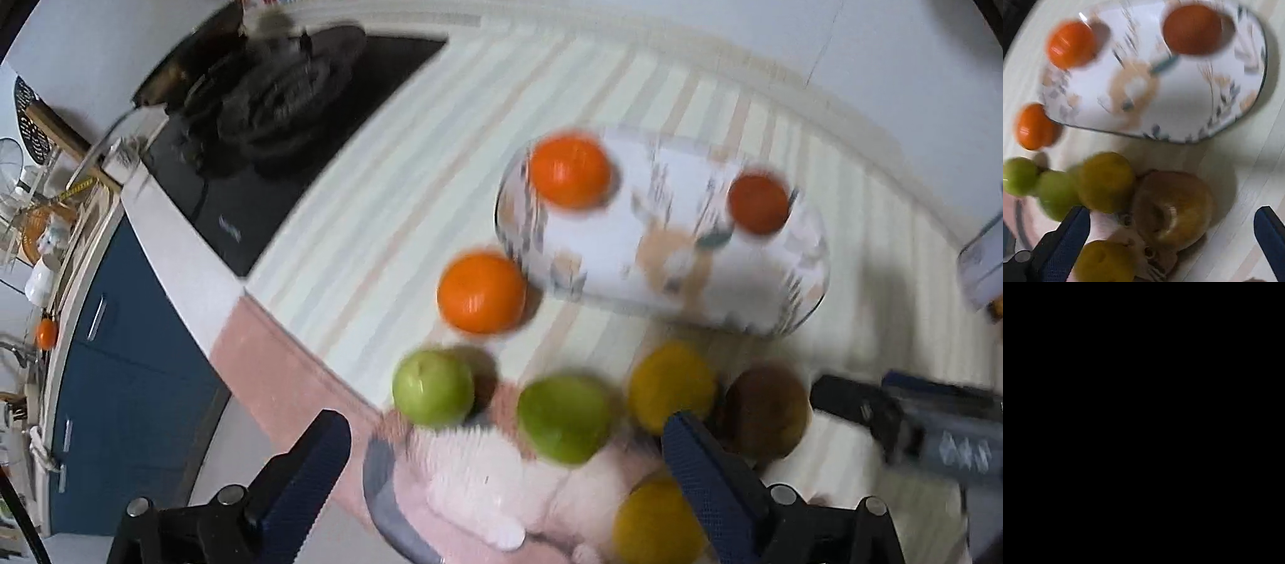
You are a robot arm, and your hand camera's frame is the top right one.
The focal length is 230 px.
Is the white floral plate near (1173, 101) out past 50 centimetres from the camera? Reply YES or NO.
NO
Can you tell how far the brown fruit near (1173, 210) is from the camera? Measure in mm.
Roughly 157 millimetres.
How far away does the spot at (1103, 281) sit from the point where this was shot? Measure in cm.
Somewhere near 17.8 centimetres.
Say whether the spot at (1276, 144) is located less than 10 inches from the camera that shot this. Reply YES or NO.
YES
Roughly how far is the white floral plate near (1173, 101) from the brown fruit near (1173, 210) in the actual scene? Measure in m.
That's roughly 0.106 metres.
